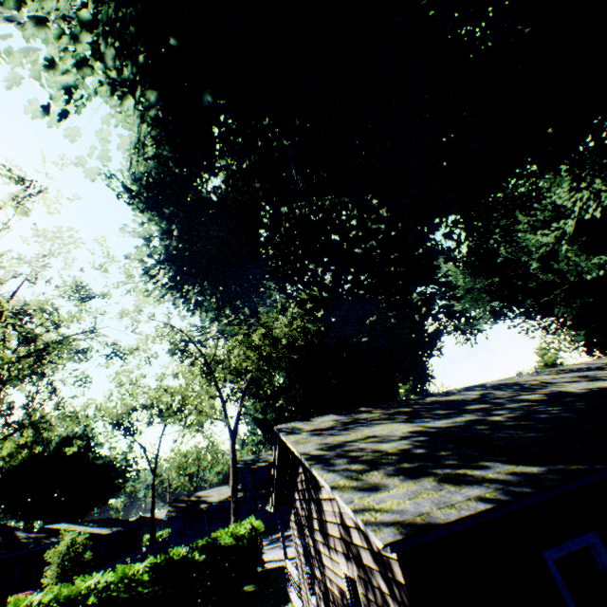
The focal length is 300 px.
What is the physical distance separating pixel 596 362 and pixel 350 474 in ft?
42.9

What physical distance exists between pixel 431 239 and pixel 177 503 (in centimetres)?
5231

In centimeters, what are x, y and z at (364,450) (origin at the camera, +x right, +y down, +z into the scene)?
(113, 273, 562)

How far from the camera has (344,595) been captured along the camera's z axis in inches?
243

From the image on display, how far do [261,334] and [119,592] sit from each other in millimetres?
21097

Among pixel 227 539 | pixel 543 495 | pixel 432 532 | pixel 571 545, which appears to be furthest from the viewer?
pixel 227 539

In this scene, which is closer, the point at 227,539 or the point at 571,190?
the point at 227,539

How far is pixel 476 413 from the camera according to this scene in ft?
23.3

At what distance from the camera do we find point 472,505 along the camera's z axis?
10.6 ft

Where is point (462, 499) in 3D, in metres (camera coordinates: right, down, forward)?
(1.78, 2.19, 3.39)

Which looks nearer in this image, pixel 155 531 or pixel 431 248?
pixel 431 248

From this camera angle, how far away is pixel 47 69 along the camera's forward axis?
4422mm

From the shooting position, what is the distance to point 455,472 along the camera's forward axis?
13.4ft

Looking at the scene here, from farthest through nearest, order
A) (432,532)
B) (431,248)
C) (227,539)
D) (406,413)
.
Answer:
(227,539)
(406,413)
(431,248)
(432,532)

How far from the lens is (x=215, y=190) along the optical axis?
36.2 ft

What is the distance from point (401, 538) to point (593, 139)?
14.7 metres

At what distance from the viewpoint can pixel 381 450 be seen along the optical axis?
215 inches

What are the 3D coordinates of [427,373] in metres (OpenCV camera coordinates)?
(18.24, 10.27, 44.72)

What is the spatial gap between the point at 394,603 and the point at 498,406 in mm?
5083

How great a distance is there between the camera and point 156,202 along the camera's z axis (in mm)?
9070

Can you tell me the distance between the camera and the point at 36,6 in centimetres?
430

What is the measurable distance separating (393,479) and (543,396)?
5912 millimetres

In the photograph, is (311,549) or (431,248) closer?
(431,248)
